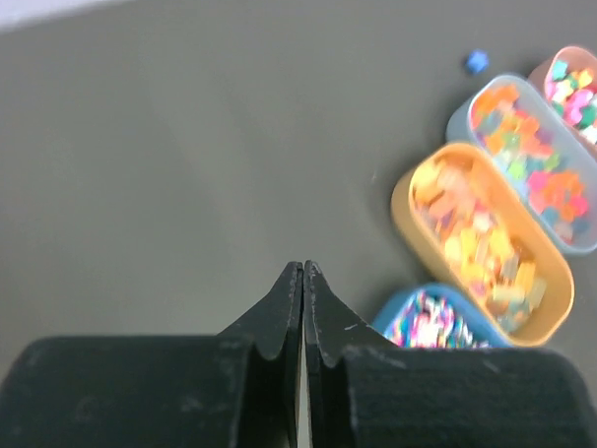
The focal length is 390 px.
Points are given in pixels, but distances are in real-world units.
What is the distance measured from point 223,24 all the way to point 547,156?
1.173ft

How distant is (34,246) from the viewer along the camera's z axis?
0.286m

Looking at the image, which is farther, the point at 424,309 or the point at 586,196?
the point at 586,196

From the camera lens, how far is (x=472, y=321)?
33.1cm

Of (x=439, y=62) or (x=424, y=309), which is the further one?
(x=439, y=62)

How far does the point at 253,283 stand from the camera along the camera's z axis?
0.321 m

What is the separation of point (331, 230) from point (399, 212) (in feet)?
0.206

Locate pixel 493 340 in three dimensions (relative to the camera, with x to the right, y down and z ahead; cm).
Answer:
(16.9, 10.1, 33.1)

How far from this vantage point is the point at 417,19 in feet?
1.366

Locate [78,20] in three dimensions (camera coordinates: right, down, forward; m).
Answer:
(-0.187, -0.173, 0.324)

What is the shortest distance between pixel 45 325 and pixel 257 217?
177 mm

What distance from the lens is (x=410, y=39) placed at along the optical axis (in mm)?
409

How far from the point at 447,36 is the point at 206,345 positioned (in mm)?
479

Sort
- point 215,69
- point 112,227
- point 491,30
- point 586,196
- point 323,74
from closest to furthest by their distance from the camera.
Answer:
point 112,227 → point 215,69 → point 323,74 → point 586,196 → point 491,30

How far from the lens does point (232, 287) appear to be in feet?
1.037

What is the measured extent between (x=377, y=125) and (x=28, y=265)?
321mm

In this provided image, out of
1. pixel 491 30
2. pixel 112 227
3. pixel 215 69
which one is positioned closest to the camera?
pixel 112 227

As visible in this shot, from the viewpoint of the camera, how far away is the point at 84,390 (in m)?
0.032

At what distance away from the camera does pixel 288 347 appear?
70 mm

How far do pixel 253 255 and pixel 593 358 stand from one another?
0.370 meters

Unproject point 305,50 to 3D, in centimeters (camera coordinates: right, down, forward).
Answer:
(0.7, -16.9, 37.3)

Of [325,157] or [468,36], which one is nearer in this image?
[325,157]

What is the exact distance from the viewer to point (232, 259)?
0.320 meters
